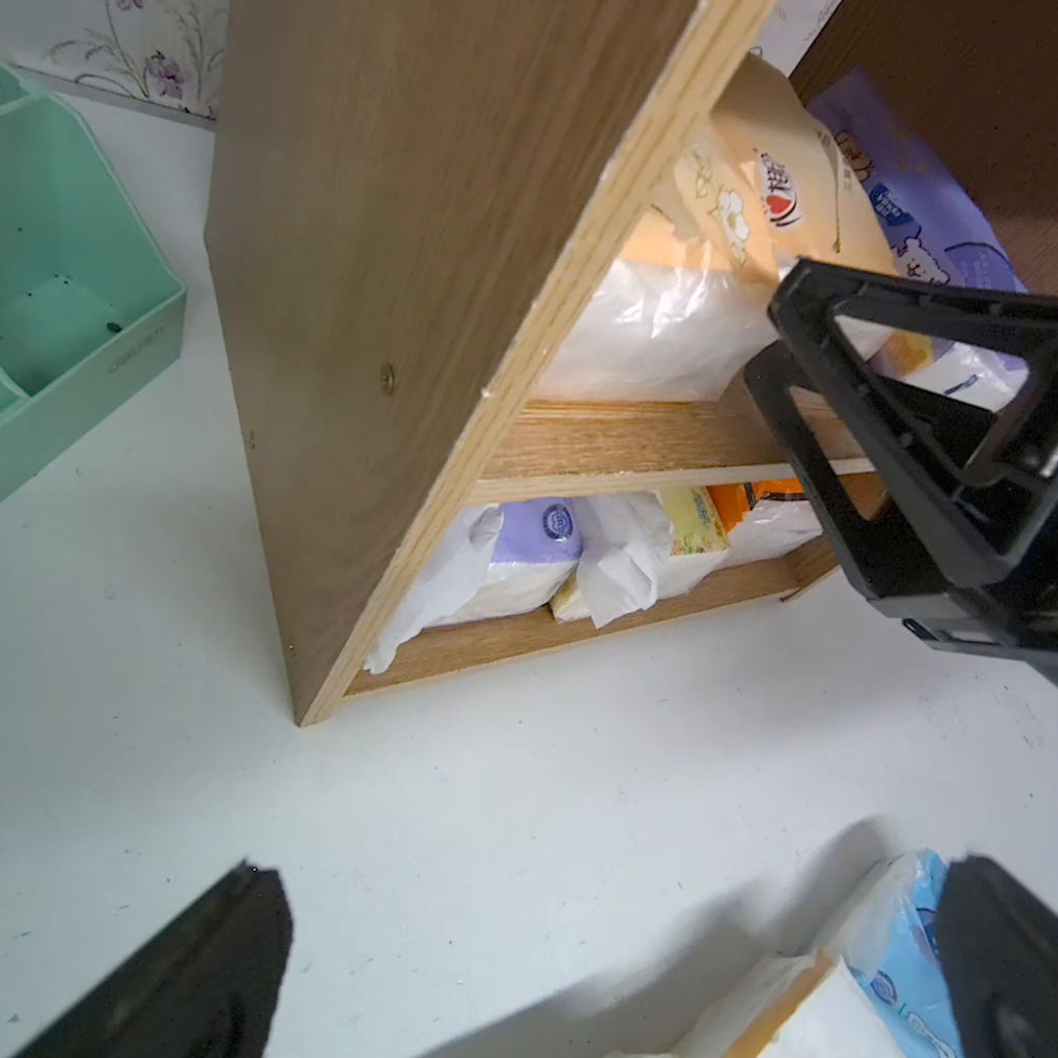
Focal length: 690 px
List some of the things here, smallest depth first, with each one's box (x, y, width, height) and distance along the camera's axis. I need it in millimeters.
1. wooden shelf: [470, 389, 400, 113], 191 mm
2. purple tissue pack: [491, 498, 90, 67], 296 mm
3. purple tissue pack: [808, 68, 218, 308], 298 mm
4. wooden shelf: [347, 546, 463, 149], 313 mm

